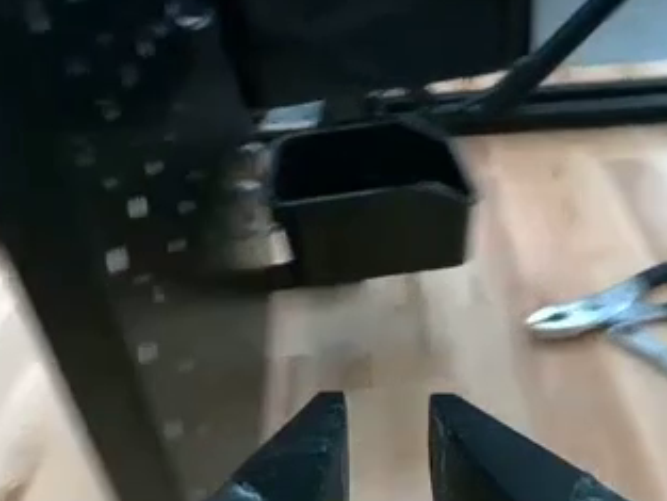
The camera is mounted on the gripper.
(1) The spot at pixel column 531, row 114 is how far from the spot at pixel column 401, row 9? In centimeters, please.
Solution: 42.2 centimeters
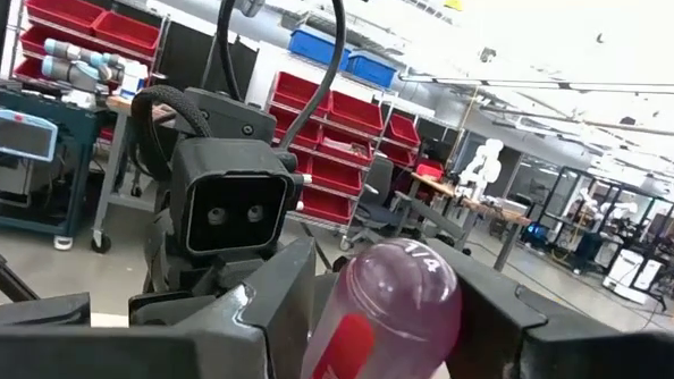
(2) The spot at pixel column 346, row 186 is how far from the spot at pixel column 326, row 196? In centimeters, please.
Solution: 23.6 centimeters
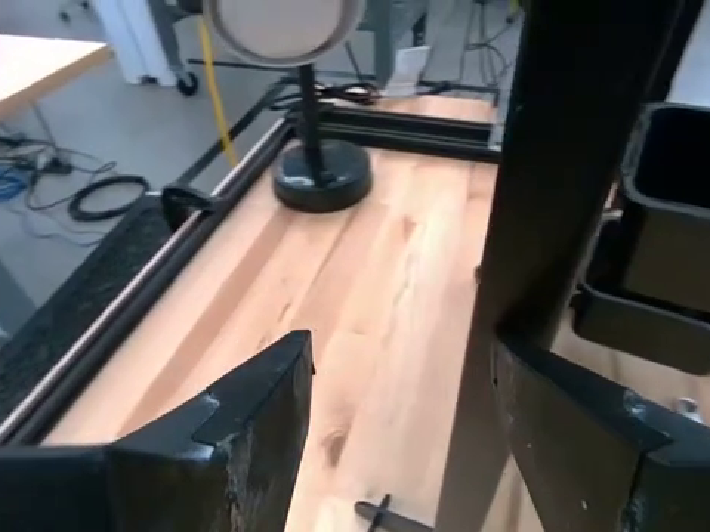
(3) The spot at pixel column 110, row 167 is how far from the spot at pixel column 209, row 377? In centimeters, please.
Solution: 219.0 centimeters
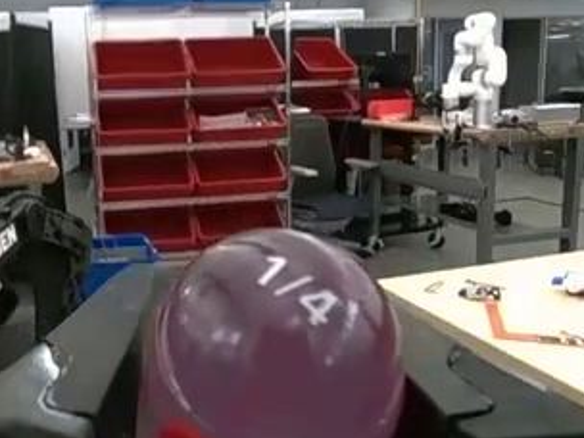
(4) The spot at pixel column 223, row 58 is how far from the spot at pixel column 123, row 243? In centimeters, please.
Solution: 133.7 centimeters
